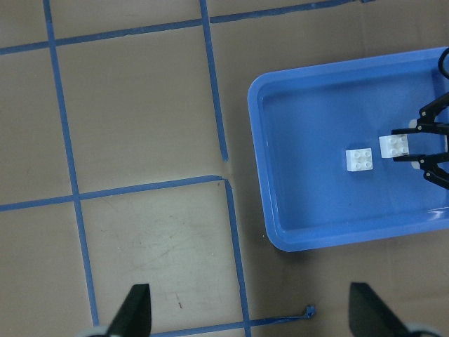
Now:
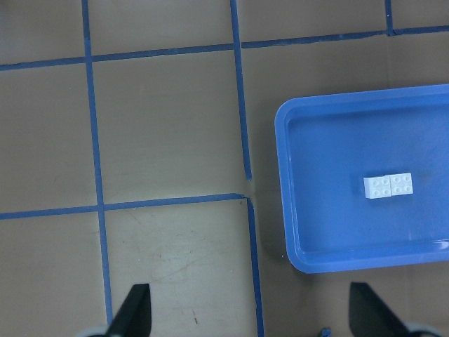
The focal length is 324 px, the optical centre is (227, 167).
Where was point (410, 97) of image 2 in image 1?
[387, 66]
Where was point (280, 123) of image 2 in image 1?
[253, 100]
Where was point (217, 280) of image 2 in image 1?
[199, 263]
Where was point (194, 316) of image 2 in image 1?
[178, 301]
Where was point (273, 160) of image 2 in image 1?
[250, 139]
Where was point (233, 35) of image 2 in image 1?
[200, 10]
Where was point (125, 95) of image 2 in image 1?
[92, 80]
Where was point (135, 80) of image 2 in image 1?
[102, 63]
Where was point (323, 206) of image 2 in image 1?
[303, 182]
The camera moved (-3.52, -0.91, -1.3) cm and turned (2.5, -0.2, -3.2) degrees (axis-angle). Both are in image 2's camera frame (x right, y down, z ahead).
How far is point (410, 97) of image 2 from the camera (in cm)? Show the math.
In image 1: (387, 66)
Lens distortion: small
With the camera's turn undone = (387, 66) rotated by (-2.5, 0.2, 3.2) degrees = (391, 90)
Shift in x = 391 - 410 = -19 px
Pixels from centre = 391 - 227 = 164 px
Depth = (focal length * move right - pixels from centre * move ahead) / shift = (324 * (-3.52) - 164 * (-1.3)) / (-19) = (-1140.48 - (-213.2)) / (-19) = -927.28 / (-19) = 48.8 cm
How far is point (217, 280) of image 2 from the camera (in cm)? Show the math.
In image 1: (199, 263)
Lens distortion: small
With the camera's turn undone = (199, 263) rotated by (-2.5, 0.2, 3.2) degrees = (194, 277)
Shift in x = 194 - 217 = -23 px
Pixels from centre = 194 - 227 = -33 px
Depth = (focal length * move right - pixels from centre * move ahead) / shift = (324 * (-3.52) - (-33) * (-1.3)) / (-23) = (-1140.48 - 42.9) / (-23) = -1183.38 / (-23) = 51.5 cm
